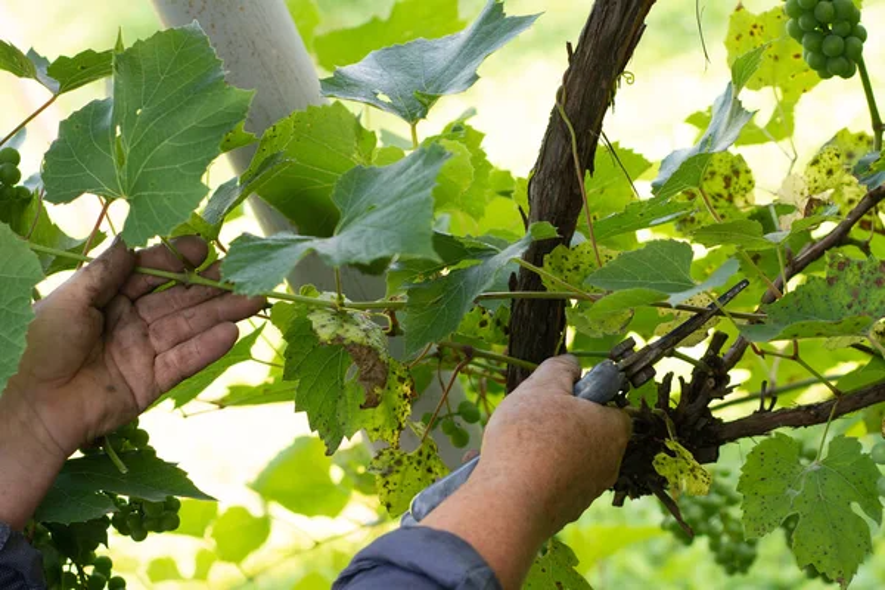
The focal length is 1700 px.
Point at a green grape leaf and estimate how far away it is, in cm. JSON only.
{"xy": [360, 226], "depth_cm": 75.3}
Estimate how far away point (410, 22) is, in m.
1.151
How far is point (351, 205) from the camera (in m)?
0.788
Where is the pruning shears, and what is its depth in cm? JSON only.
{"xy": [590, 390], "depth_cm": 85.4}
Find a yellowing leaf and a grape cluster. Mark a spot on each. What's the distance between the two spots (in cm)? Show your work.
Yellowing leaf: at (682, 471), depth: about 87.4 cm
Grape cluster: at (717, 525), depth: about 135.0 cm
Difference across the image: about 13.3 cm
Depth difference = 135.0 - 87.4 = 47.6 cm
Distance = sqrt(difference across the image^2 + depth difference^2) = sqrt(13.3^2 + 47.6^2) = 49.4 cm
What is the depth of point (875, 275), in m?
0.805
